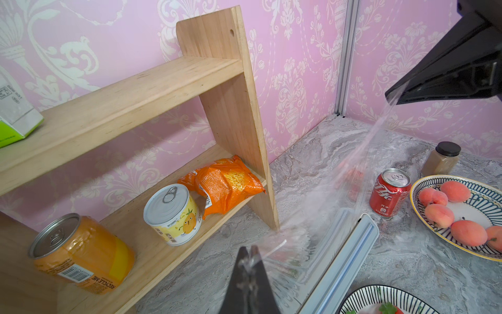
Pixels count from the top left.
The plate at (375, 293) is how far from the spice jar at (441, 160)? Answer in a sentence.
Going straight from the spice jar at (441, 160) to the plate at (375, 293) covers 374 millimetres.
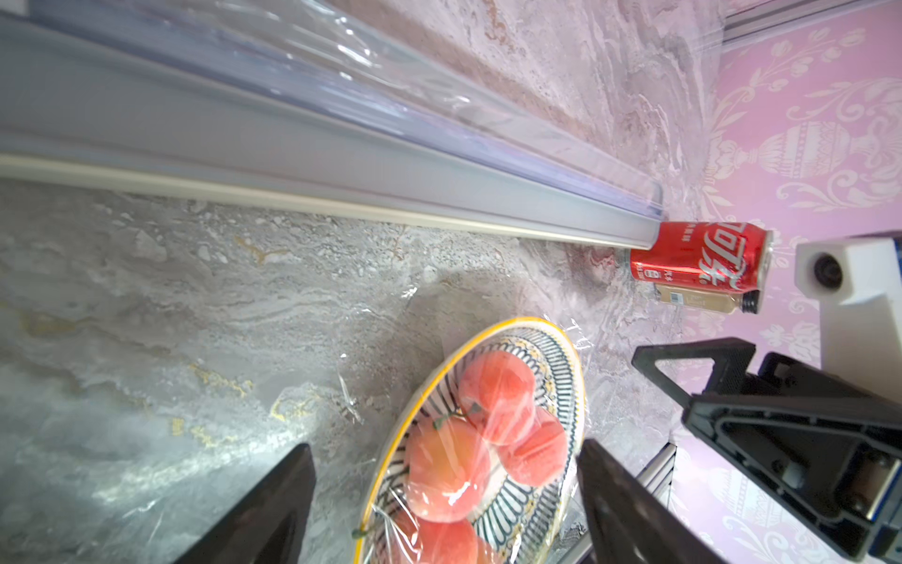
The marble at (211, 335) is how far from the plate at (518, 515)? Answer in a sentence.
Going straight from the plate at (518, 515) to the marble at (211, 335) covers 261 millimetres.
